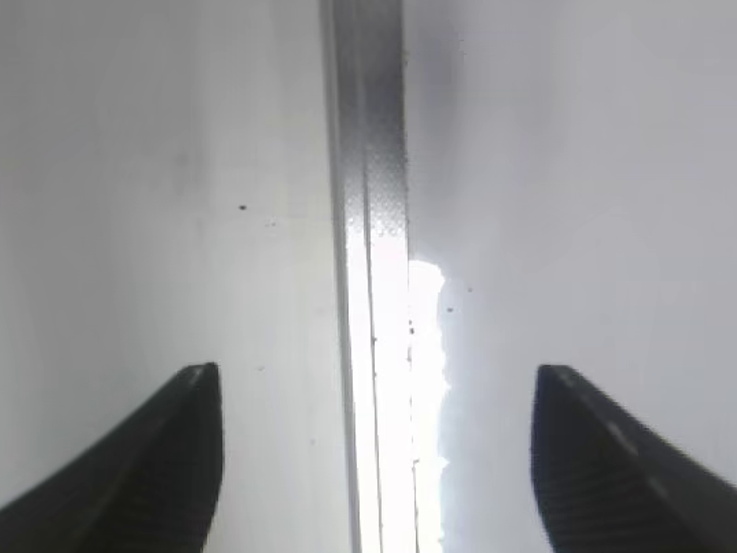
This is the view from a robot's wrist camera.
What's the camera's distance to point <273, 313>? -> 17.1 centimeters
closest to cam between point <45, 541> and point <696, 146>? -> Point <45, 541>
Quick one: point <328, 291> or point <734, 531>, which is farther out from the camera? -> Point <328, 291>
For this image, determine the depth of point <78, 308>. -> 16.5 centimeters
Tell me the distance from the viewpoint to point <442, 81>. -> 15.2 centimeters
